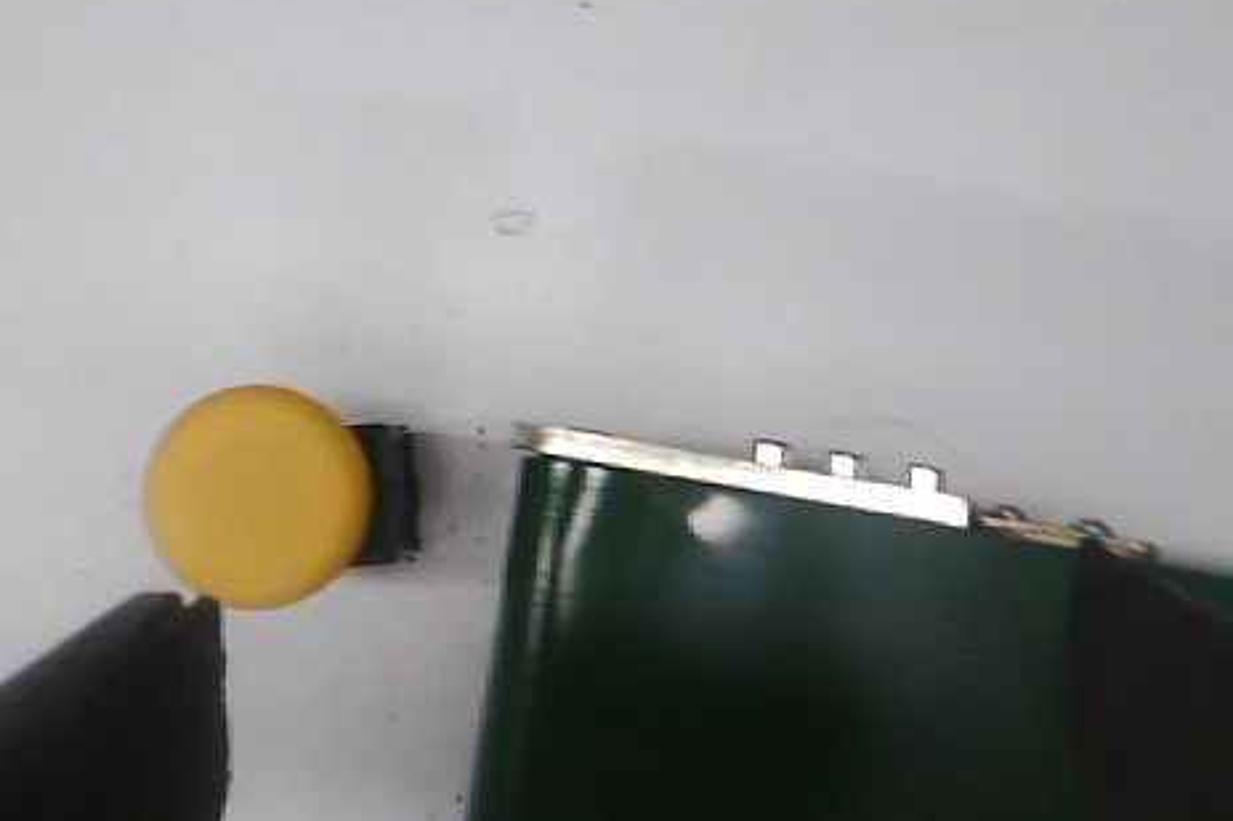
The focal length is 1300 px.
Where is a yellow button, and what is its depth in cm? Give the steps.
Pixel: (256, 476)
Edge pixels: (147, 496), (370, 496)
Apparent size = 370 − 147 = 223 px
Real size ≈ 3.8 cm
Distance from the camera = focal length × real size / apparent size = 1300 × 3.8 / 223 = 22.2 cm
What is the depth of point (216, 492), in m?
0.223
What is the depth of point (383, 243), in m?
0.302
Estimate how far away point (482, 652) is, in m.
0.293
